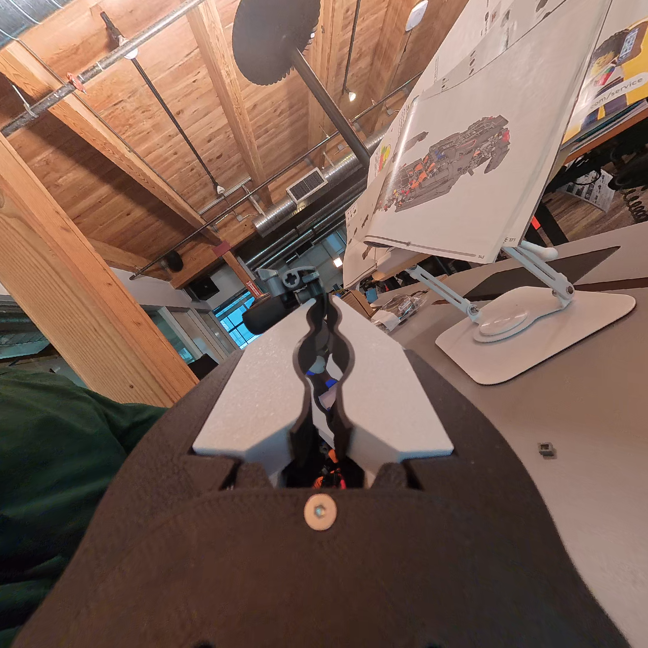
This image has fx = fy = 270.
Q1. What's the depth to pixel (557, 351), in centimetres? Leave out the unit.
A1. 27.0

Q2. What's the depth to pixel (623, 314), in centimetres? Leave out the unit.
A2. 25.8

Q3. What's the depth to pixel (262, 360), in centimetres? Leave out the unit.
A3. 9.0

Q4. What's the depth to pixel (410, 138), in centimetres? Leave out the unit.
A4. 34.7

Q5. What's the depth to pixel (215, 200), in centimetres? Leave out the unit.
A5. 464.0

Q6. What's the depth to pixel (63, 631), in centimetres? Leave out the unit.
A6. 3.7

